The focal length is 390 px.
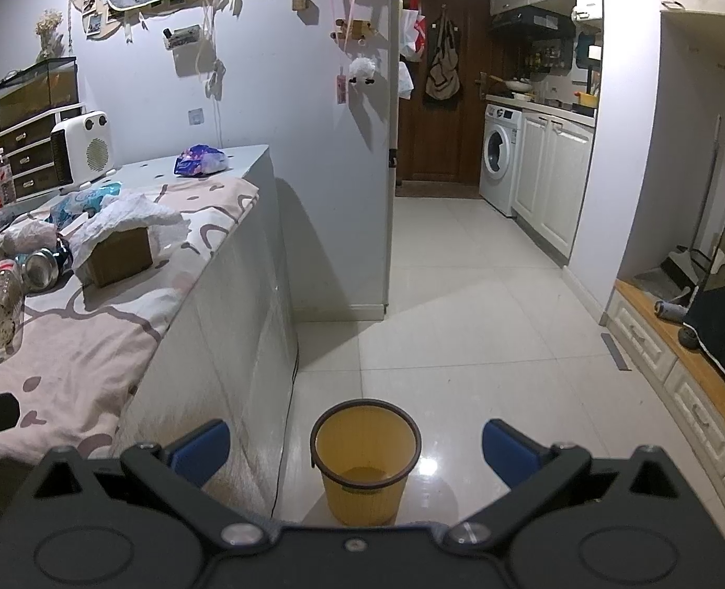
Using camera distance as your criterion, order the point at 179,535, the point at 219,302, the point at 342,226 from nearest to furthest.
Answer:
the point at 179,535 < the point at 219,302 < the point at 342,226

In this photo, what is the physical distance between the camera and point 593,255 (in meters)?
1.686

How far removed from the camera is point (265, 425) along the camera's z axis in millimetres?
877

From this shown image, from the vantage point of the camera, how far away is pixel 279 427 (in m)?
1.022

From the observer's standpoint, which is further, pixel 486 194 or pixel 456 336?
pixel 486 194

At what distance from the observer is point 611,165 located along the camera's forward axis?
1.469 metres

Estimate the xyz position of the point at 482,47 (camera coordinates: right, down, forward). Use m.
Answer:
(1.038, -2.183, 2.791)

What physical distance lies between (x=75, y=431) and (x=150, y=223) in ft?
0.875

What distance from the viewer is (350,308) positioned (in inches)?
63.74

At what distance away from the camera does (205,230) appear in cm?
55.6

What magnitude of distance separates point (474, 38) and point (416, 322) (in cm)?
271.1

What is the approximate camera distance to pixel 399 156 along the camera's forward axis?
10.797 feet

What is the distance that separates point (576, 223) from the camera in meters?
1.860

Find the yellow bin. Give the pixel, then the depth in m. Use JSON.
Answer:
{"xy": [365, 466], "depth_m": 1.010}

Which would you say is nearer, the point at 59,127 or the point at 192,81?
the point at 59,127

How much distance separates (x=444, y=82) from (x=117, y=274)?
3.260 m

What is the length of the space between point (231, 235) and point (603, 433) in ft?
4.183

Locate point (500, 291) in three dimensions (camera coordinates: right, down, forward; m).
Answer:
(0.691, -0.025, 1.874)
